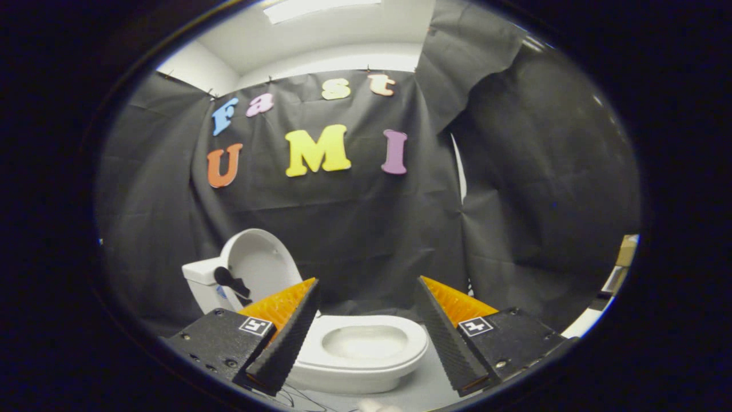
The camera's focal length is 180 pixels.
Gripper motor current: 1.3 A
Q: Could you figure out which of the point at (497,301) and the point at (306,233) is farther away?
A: The point at (306,233)
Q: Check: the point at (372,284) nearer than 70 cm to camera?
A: No
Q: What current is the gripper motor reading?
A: 1.3 A
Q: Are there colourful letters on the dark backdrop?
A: Yes, there are.
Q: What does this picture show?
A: It shows a gripper's two fingers in front of a white toilet, with a black backdrop bearing colourful letters behind it.
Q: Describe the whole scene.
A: A fisheye view shows a white toilet with its lid raised in front of black fabric hung as a backdrop. Colourful letters spelling "Fast UMI" are fixed to the fabric, and a bright ceiling light shows above. Two gripper fingers with orange and black parts reach in from the bottom of the view.
